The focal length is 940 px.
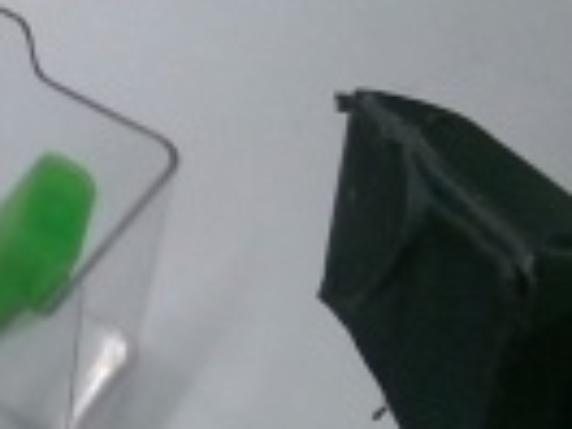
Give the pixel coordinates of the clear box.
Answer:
[84, 361]

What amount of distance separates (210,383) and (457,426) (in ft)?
0.63

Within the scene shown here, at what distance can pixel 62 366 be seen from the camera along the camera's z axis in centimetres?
21.3

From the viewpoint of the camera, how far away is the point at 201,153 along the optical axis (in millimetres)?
342

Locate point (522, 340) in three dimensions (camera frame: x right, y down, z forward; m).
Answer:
(0.020, 0.011, 0.089)

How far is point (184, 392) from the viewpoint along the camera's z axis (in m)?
0.28

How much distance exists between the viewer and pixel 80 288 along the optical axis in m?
0.20

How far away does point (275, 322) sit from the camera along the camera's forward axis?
30.2cm

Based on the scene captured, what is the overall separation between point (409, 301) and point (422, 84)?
0.968 ft

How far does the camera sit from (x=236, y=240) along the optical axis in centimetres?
32.0

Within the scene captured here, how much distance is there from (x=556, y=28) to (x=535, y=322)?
1.195ft

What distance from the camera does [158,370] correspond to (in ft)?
0.92

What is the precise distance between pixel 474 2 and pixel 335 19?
0.210ft

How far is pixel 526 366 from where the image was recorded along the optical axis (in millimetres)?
90

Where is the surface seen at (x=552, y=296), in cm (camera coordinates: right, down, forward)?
(2.2, 0.7, 8.8)
